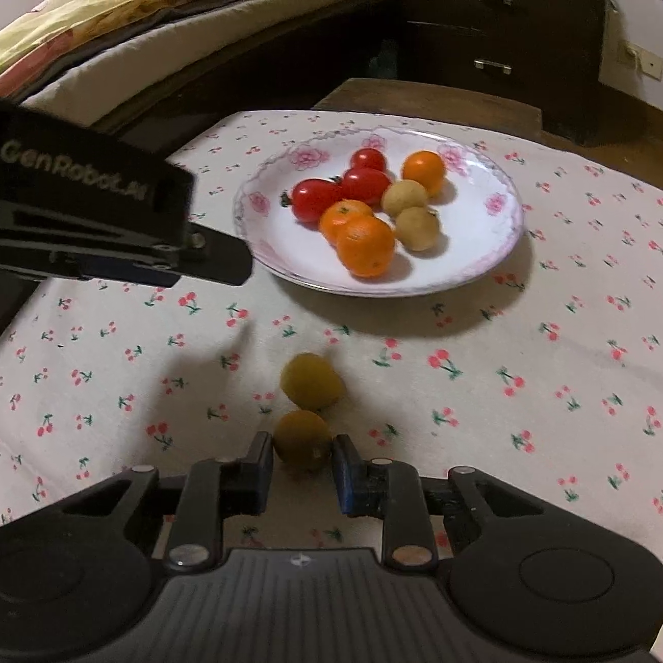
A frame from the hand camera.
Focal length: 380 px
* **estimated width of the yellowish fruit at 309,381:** 2.5 centimeters.
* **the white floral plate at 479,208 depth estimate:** 22.2 centimeters.
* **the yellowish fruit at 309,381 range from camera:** 17.4 centimeters.
